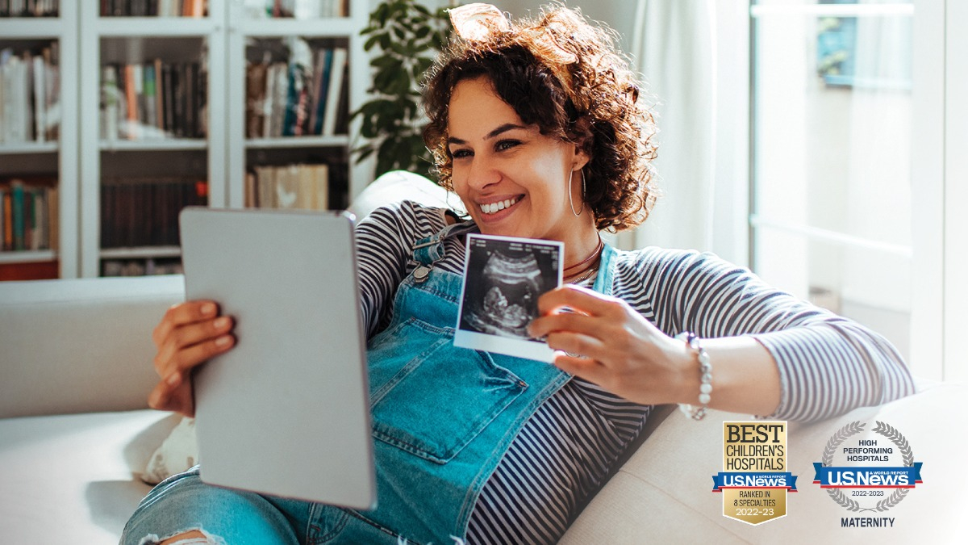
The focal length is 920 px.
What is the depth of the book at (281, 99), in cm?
335.7
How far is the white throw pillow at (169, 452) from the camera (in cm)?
157.6
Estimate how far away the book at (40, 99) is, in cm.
311.3
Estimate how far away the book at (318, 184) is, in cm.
345.1
